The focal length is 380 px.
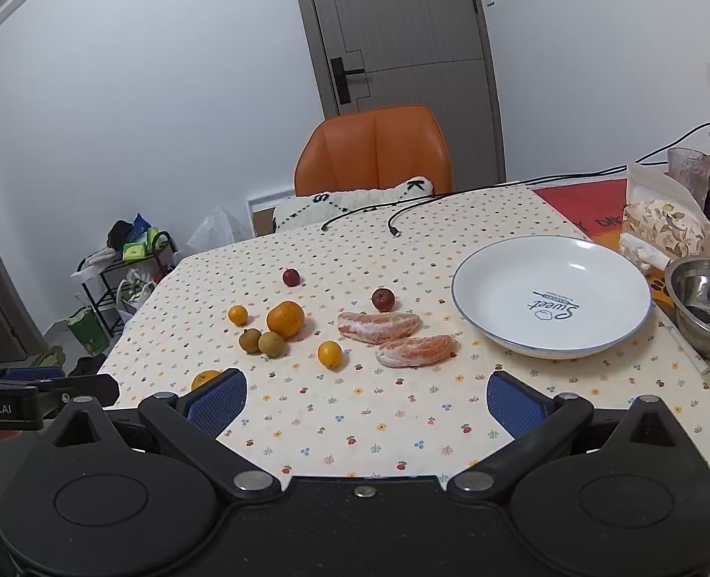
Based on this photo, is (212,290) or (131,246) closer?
(212,290)

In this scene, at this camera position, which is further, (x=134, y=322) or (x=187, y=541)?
(x=134, y=322)

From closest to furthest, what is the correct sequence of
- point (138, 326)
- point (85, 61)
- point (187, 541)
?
point (187, 541) < point (138, 326) < point (85, 61)

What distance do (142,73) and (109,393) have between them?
2.04 m

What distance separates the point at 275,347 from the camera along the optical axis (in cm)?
38.8

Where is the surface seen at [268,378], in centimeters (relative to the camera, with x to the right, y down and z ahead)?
(-8.8, 9.1, 36.7)

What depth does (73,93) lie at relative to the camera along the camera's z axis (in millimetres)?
1486

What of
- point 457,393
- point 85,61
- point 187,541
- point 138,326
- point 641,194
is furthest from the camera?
point 85,61

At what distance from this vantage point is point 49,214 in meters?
1.82

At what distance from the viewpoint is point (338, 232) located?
659mm

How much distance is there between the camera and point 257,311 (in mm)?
488

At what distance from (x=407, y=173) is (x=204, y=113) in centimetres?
124.5

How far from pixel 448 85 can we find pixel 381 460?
6.085ft

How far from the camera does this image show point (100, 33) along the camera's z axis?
1.34m

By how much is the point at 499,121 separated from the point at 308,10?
112.4 cm

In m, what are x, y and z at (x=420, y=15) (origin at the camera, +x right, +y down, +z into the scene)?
(0.309, -1.329, 1.466)

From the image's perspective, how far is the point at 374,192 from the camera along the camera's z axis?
3.373ft

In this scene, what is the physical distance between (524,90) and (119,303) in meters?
2.27

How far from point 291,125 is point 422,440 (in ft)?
5.83

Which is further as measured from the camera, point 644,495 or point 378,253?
point 378,253

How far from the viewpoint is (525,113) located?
1440 millimetres

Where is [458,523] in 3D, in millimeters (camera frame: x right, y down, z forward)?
(15, 35, 47)

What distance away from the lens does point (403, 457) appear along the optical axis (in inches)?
10.18
